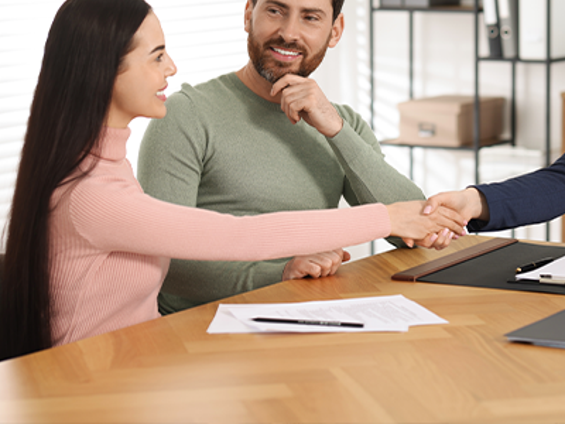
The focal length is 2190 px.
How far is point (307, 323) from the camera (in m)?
4.18
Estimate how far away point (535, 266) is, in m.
4.46
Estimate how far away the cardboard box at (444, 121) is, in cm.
633.1
